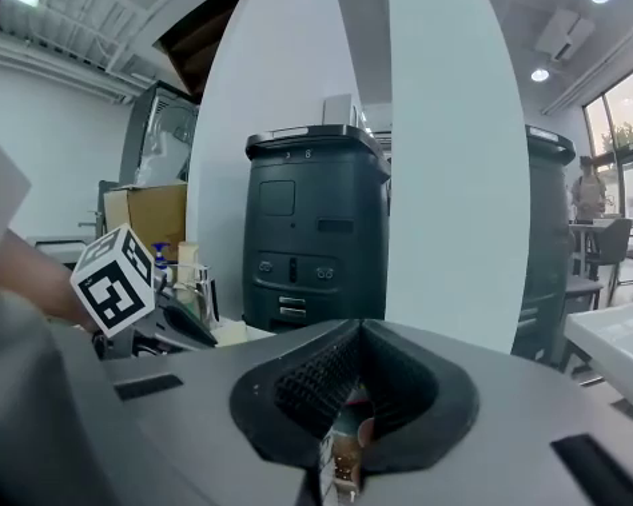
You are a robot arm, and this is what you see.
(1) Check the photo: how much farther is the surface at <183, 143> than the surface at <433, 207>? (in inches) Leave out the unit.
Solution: 46.5
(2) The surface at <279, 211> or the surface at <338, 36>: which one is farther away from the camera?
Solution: surface at <338, 36>
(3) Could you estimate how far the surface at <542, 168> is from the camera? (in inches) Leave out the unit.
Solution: 13.5
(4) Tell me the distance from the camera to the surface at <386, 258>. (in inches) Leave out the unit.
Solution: 29.0
